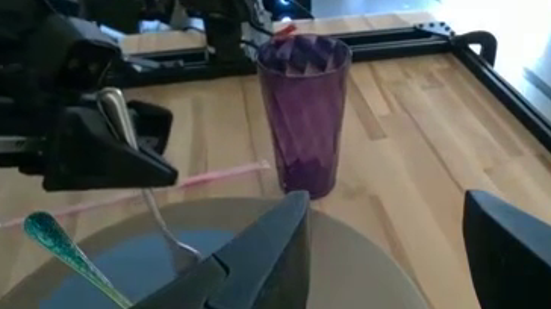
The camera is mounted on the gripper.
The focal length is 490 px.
How big is the gap between the gripper tips and the purple ribbed cup at pixel (301, 59)?
About 40.6 cm
The teal-handled utensil at pixel (43, 227) sits on which side of the fingers, left or right?
Left
how far is the teal-handled utensil at pixel (43, 227) in front of gripper along the direction its pointing
About 21.5 cm
